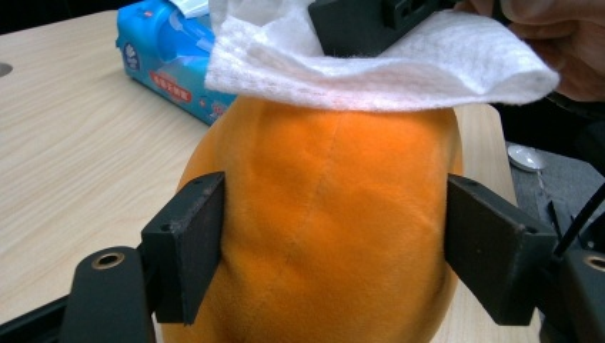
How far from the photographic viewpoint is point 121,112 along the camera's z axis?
0.933 feet

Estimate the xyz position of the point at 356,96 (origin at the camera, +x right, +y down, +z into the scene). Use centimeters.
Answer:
(1.5, -2.1, 8.8)

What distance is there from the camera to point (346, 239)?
2.85 inches

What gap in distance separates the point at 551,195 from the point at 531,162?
0.171 m

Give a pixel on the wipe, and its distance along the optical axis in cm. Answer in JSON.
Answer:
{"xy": [370, 65], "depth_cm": 8.8}

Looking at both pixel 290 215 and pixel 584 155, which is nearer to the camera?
pixel 290 215

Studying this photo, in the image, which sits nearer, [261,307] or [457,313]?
[261,307]

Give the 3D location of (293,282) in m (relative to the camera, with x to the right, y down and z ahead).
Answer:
(-0.002, 0.026, 0.073)

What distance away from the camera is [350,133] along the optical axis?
0.245 feet

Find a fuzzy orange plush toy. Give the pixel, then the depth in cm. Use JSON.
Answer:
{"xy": [321, 229], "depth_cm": 7.3}

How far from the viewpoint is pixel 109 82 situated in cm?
32.4

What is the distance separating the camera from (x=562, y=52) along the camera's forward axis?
0.485ft

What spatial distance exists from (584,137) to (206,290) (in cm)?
34.7

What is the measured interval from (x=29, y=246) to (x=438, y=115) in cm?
22.1

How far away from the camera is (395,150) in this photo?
7.5 cm

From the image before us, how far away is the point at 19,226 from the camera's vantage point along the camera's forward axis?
0.606ft

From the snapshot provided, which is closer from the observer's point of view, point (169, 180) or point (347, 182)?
point (347, 182)

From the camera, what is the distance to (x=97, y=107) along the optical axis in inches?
11.25

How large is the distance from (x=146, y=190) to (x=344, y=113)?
7.21 inches
